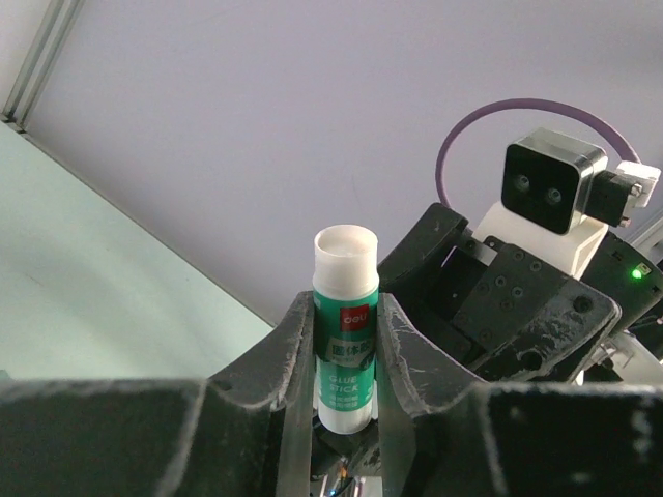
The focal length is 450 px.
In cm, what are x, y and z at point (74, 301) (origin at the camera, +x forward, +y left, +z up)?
(62.4, 35.1, -7.3)

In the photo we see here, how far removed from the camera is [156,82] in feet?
2.692

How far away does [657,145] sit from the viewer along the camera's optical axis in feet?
2.314

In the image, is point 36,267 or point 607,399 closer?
point 607,399

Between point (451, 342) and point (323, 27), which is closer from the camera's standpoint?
point (451, 342)

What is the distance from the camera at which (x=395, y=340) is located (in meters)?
0.103

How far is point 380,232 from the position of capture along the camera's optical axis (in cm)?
83.6

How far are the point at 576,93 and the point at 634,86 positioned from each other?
0.088 meters

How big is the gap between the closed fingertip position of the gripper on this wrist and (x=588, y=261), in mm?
156

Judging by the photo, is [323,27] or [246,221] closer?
[323,27]

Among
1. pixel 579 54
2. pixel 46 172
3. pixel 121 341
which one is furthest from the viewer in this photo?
pixel 46 172

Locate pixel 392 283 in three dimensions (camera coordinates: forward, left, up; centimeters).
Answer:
(22.6, -3.1, -1.8)

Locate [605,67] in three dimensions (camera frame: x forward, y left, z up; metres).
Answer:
(0.681, -0.436, 0.288)

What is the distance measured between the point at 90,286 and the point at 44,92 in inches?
17.67

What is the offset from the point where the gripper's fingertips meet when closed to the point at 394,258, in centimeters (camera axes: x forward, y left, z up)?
(8.6, -2.7, 1.4)

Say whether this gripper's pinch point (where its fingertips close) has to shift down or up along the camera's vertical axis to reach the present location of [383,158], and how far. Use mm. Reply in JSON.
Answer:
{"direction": "up", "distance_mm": 179}

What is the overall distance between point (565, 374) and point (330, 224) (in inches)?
26.70

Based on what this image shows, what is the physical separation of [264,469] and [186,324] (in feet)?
2.320

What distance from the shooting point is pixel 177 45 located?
31.18 inches

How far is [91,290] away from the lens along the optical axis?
2.162ft

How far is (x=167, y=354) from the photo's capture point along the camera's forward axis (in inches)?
25.84

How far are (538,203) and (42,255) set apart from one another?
67.4 centimetres

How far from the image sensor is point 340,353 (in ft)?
0.471

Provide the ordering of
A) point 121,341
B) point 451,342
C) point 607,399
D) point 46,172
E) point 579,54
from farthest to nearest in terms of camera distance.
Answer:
point 46,172 > point 579,54 > point 121,341 > point 451,342 > point 607,399

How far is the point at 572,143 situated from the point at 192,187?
0.768 metres

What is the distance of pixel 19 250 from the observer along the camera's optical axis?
634mm

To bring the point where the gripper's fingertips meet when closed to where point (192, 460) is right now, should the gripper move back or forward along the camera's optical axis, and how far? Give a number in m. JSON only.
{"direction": "back", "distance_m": 0.109}
